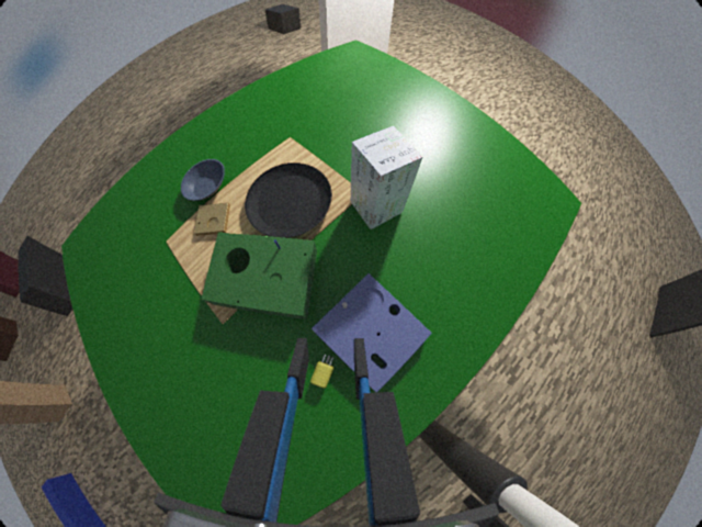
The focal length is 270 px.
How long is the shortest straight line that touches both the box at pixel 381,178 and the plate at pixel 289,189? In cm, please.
Around 3.5 cm.
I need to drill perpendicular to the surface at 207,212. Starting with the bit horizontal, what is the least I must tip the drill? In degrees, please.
Around 89°.
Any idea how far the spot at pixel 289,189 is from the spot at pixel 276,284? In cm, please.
Around 21.9 cm.
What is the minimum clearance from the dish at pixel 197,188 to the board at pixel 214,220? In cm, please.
Around 1.3 cm.
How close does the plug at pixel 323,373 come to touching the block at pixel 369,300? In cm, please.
Around 0.8 cm.
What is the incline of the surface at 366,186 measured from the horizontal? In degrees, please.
Around 90°.
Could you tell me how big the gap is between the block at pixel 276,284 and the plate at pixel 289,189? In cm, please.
Around 1.2 cm.
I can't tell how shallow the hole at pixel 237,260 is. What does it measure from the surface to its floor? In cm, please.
Around 4.6 cm.
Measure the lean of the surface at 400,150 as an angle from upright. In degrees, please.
Around 90°.
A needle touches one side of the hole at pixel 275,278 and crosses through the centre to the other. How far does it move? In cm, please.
Around 2.1 cm.
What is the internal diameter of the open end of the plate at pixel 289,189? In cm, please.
Around 17.4 cm.
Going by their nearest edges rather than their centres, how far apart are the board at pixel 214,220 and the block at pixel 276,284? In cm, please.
Around 2.2 cm.
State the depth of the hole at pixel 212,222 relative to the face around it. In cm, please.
Around 0.5 cm.
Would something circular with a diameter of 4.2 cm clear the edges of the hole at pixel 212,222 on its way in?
No.
